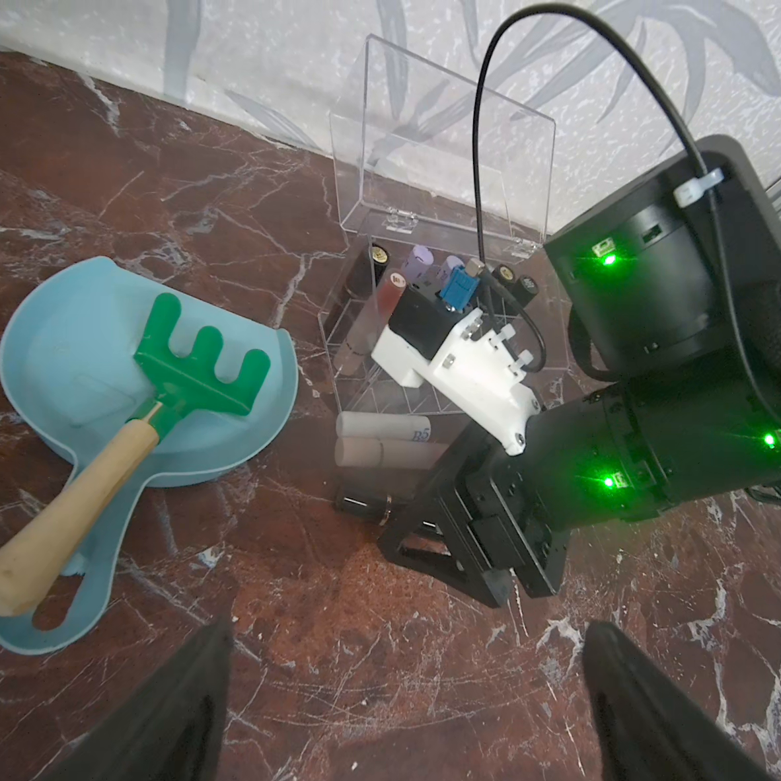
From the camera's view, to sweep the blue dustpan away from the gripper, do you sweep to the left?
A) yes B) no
A)
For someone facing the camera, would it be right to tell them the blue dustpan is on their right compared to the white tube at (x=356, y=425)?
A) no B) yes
B)
